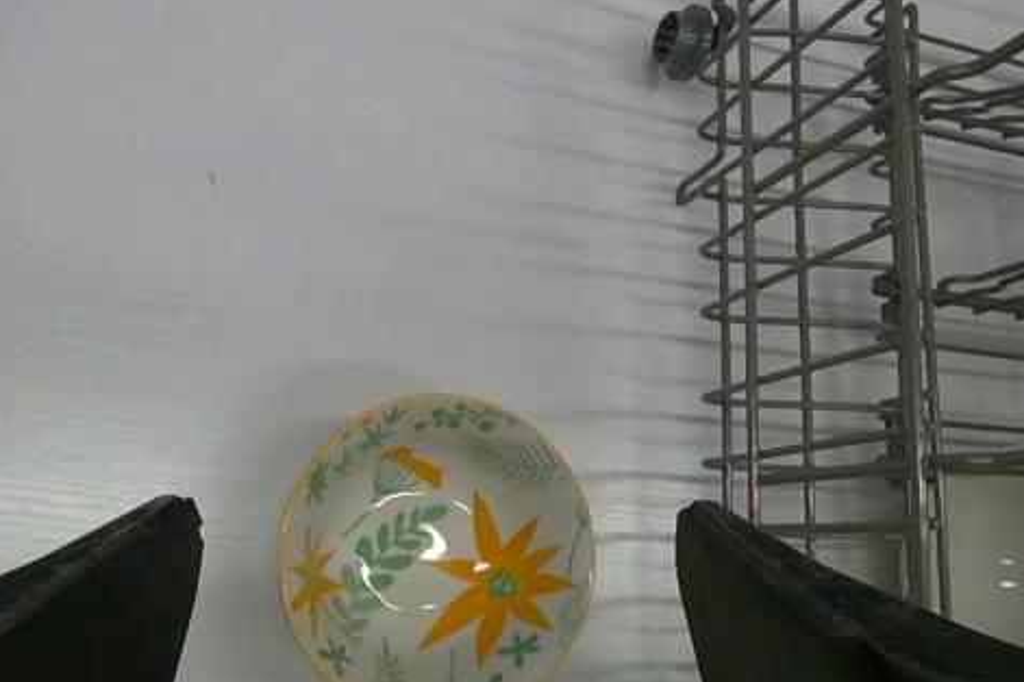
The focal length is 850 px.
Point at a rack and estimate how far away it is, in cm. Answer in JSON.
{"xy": [827, 61], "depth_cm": 46.7}
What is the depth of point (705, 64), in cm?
40.9
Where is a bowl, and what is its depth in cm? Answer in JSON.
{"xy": [435, 539], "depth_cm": 35.8}
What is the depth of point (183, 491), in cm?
33.9
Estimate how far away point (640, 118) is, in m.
0.429
